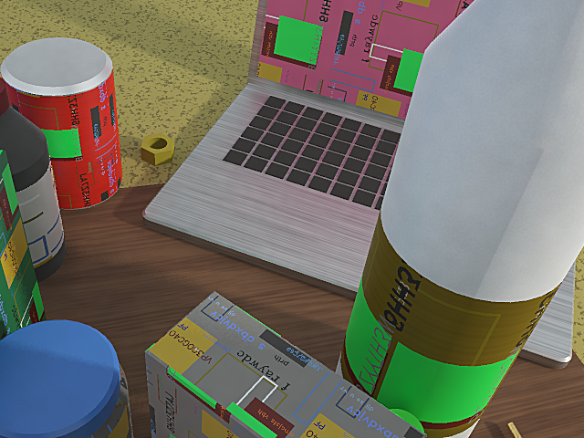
Report the depth value at the nut near [157, 149]. Give it in cm. Number only.
Answer:
54.2
Compute the depth of the can near [70, 114] in camera coordinates. Give it in cm. Number only.
Answer:
43.5
Need depth of the spot at pixel [481, 0] from the camera. Give it in cm. Number only.
Answer:
22.9
Let me know the depth of the spot at pixel [248, 221]. Give it in cm. Number only.
Answer:
49.2
When you look at this photo, can you tell me which of the two, the spot at pixel [59, 261] or the spot at pixel [281, 87], is positioned farther away from the camera that took it?
Answer:
spot at pixel [281, 87]
Give me the depth of the spot at pixel [183, 372]. Give it in cm. Number only.
Answer:
21.1
